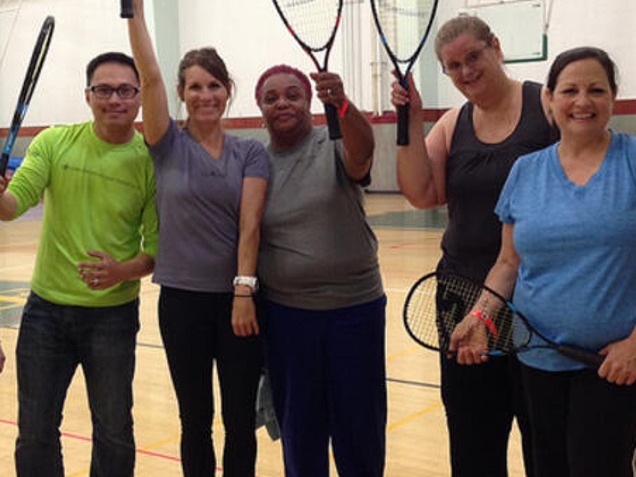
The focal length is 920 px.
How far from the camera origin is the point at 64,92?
24.1 metres

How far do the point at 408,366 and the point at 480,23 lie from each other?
3408 millimetres

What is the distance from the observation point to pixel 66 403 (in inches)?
215

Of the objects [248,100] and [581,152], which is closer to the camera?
[581,152]

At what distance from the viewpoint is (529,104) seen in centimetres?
308

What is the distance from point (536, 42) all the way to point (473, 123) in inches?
511

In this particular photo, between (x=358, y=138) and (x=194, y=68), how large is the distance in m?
0.65

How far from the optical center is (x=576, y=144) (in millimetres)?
2486

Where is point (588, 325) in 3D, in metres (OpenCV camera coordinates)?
(0.70, 0.23, 2.40)

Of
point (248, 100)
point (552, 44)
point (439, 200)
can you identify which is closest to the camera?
point (439, 200)

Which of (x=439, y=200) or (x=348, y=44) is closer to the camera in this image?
(x=439, y=200)

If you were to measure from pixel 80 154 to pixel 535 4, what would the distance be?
13275 millimetres

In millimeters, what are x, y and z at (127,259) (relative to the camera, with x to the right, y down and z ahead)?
(-703, 78, 3379)

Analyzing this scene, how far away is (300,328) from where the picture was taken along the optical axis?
3.32 meters

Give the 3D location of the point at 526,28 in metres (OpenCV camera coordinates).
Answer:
(3.54, -3.55, 15.56)

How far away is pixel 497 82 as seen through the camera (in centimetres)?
306

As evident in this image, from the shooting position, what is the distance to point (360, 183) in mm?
3371

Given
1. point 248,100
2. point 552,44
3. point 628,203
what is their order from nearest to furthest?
1. point 628,203
2. point 552,44
3. point 248,100

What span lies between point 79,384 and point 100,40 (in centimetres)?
1856

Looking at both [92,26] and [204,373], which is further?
[92,26]

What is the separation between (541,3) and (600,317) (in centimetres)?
1392

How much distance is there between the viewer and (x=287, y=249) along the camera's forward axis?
332cm

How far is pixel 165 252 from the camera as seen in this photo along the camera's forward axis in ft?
10.9
